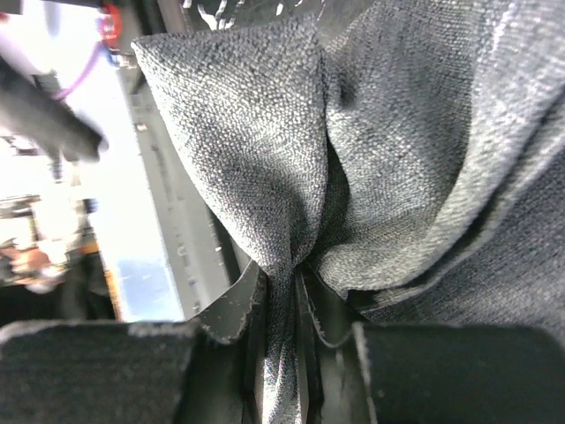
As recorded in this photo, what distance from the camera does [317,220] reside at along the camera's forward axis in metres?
0.118

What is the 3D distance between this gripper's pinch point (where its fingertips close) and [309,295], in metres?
0.052

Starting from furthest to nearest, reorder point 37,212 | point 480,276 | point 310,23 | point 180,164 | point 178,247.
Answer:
point 37,212 > point 178,247 > point 180,164 > point 480,276 > point 310,23

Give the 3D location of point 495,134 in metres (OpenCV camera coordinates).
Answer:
(0.047, -0.018, 0.077)

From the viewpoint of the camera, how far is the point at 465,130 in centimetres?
9.1

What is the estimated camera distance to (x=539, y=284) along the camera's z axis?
0.088 metres

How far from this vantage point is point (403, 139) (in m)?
0.088

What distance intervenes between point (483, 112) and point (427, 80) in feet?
0.059

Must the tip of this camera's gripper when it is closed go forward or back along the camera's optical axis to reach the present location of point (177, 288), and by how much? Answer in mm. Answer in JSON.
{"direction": "forward", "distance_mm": 171}

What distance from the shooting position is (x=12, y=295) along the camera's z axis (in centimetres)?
90.2

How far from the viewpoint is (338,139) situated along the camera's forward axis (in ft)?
0.302

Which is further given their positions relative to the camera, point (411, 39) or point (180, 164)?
point (180, 164)

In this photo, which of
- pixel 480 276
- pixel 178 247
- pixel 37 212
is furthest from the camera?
pixel 37 212

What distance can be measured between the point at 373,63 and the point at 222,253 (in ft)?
0.584

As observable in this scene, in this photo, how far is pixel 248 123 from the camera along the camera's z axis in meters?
0.089

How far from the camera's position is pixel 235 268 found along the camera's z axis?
24.0cm

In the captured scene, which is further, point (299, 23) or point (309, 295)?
point (309, 295)

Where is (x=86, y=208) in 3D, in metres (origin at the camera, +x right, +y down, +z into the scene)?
(-0.406, -0.016, 0.700)

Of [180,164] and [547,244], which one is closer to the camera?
[547,244]

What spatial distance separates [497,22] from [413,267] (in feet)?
0.202

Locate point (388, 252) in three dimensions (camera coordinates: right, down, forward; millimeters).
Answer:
(30, 11, 102)

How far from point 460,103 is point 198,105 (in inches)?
2.66

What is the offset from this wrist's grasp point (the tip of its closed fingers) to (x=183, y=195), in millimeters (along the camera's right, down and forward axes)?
(-79, -35, 123)

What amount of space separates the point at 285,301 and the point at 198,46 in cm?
8.2

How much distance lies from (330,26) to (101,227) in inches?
24.92

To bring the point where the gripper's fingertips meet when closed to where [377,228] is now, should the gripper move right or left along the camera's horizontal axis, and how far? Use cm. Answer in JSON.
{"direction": "right", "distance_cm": 3.0}

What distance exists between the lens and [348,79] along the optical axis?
88mm
